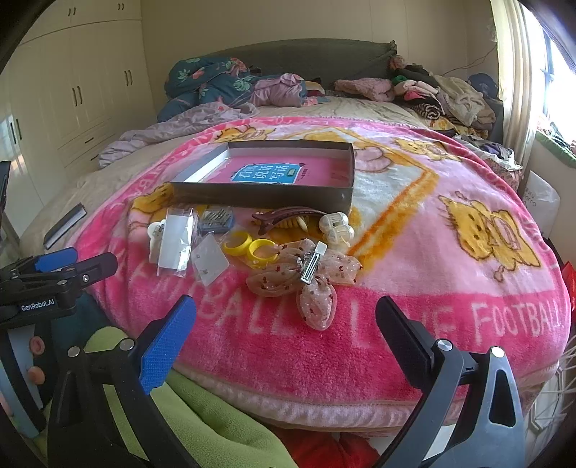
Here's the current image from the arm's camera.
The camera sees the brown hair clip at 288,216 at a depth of 27.2 cm.
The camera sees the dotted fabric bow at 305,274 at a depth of 20.5 cm.
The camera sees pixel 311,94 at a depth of 152.2 cm.
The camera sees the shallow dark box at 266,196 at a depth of 31.2 cm.
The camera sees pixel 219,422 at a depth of 15.7 cm.
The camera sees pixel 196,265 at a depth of 25.6 cm.
